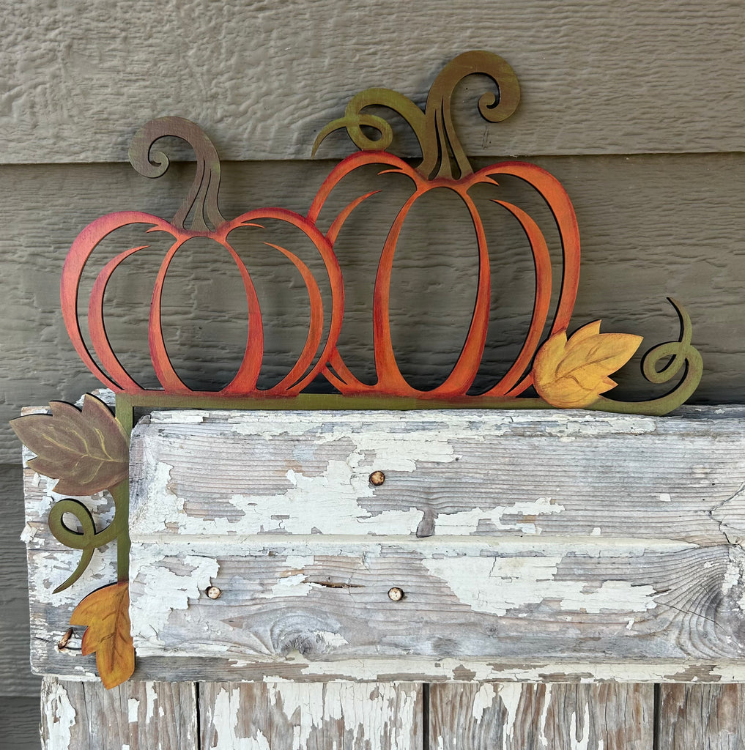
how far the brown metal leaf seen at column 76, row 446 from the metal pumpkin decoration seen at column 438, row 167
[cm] 28 cm
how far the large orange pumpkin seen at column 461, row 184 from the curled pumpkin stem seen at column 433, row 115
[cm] 5 cm
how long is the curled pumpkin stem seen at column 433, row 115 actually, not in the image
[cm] 13 cm
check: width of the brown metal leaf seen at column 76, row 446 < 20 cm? Yes
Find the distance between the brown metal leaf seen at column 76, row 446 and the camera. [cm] 51 cm
